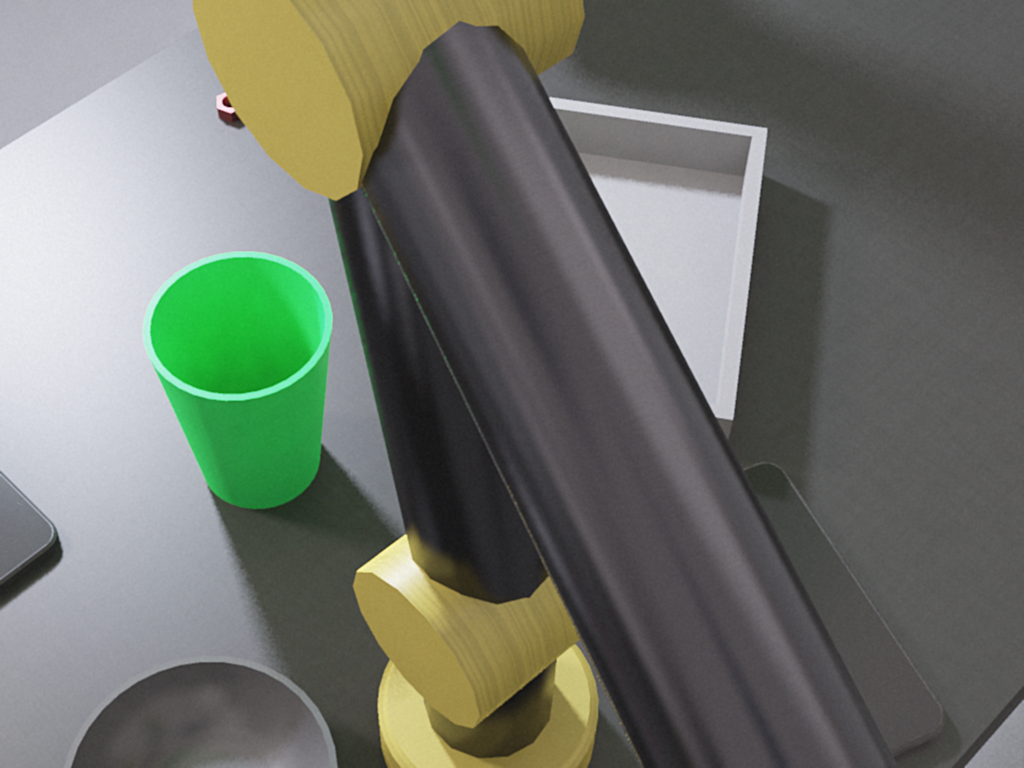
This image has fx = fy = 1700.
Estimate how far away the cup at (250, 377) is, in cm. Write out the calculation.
Actual span ≈ 7.9 cm
Opposite edges: (174, 412), (329, 341)
Span in the image = √((329 - 174)² + (412 - 341)²) = 170 px
Distance = focal length · actual span / span in the image = 1700 · 7.9 / 170 = 79.0 cm
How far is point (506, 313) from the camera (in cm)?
42.5
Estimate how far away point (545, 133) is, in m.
0.44
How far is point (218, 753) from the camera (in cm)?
76.2
